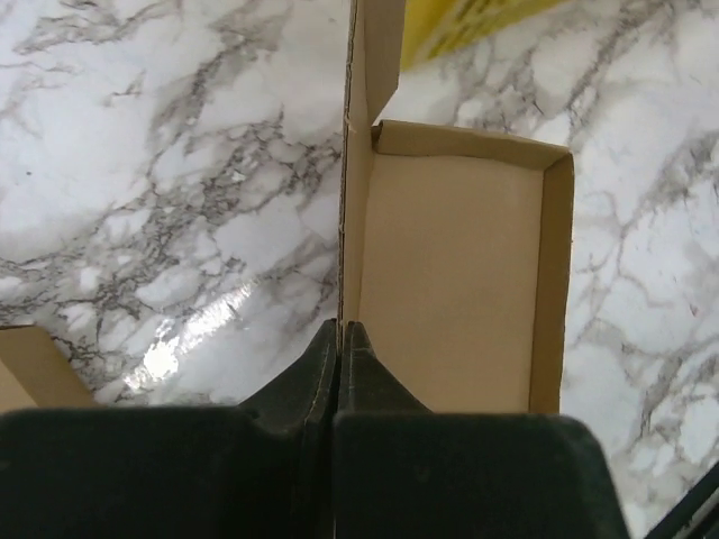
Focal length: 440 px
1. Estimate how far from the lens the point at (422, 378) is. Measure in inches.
The camera is 12 in from the point at (422, 378).
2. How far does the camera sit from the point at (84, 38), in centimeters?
Roughly 28 cm.
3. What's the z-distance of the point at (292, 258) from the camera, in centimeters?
Roughly 30 cm.
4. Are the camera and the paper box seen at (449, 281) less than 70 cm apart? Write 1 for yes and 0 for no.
1
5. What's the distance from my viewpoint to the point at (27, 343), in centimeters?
Maybe 24 cm.
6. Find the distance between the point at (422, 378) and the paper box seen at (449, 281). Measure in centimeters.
The distance is about 7 cm.
